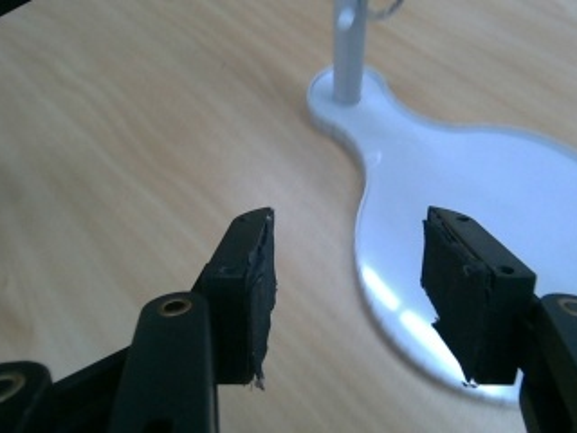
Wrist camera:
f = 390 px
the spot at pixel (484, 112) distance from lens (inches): 11
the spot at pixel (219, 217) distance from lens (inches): 10
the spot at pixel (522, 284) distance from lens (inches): 3
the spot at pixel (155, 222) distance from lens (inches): 10
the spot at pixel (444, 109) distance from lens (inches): 11
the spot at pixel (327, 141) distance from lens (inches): 11
